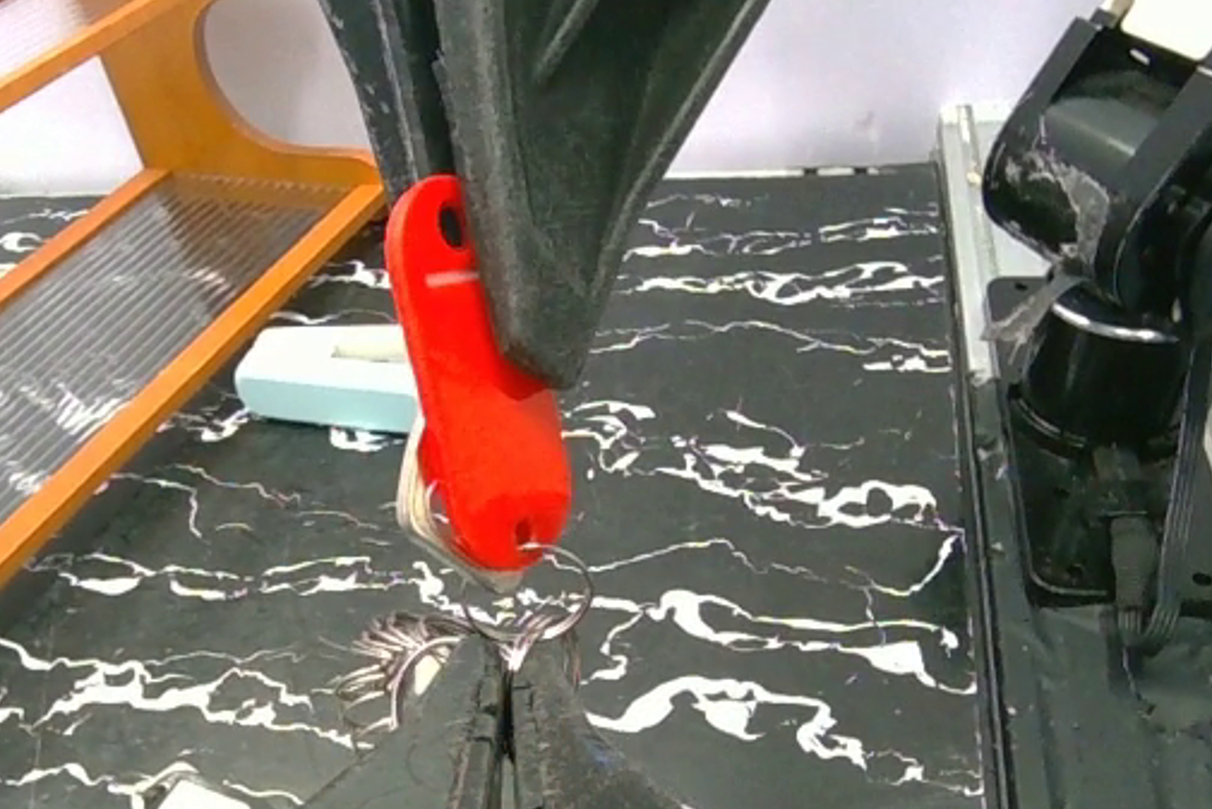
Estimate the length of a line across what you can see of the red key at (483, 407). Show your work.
True size ≈ 4.7 cm
Edges: (438, 175), (514, 566)
Size in pixels = √((514 − 438)² + (566 − 175)²) = 398 px
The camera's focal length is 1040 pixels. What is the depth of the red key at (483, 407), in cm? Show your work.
Depth = focal length × true size / size in pixels = 1040 × 4.7 / 398 = 12.3 cm
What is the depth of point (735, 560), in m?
0.398
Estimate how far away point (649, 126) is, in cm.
14.0
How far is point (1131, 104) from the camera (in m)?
0.319
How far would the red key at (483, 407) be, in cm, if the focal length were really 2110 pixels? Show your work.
Depth = focal length × true size / size in pixels = 2110 × 4.7 / 398 = 24.9 cm
